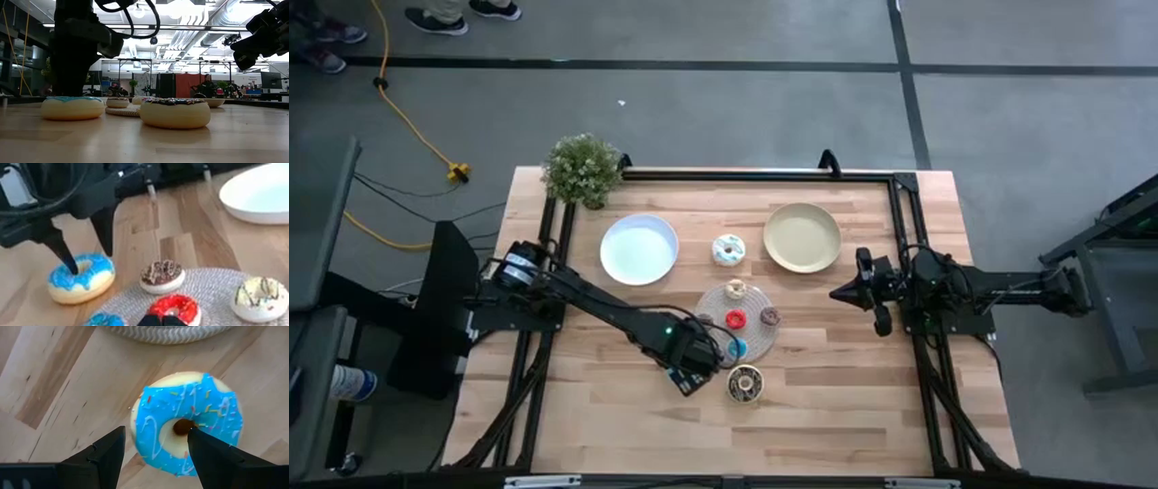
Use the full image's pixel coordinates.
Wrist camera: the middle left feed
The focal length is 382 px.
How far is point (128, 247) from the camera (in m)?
0.539
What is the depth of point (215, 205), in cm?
58.2
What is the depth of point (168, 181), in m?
0.717
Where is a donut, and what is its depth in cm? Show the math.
Location: (83, 279)
Edge pixels: (50, 296), (112, 261)
Size in the image = √((112 − 50)² + (296 − 261)²) = 71 px
Physical size ≈ 8.3 cm
Distance = focal length × physical size / size in the image = 382 × 8.3 / 71 = 44.7 cm
